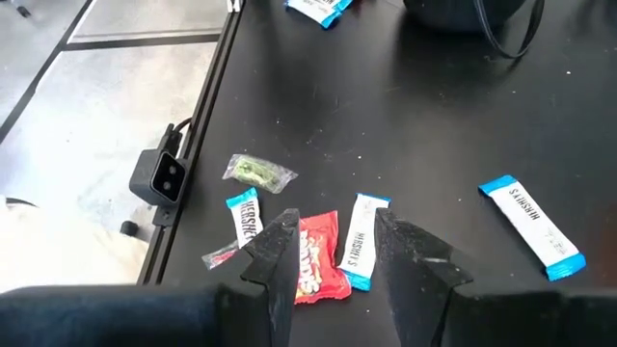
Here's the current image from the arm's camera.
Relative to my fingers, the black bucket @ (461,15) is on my right.
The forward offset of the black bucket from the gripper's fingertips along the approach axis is 0.295 m.
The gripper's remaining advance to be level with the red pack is 0.117 m.
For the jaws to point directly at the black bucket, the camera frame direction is up.
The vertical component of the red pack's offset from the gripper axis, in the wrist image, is 0.120 m down.
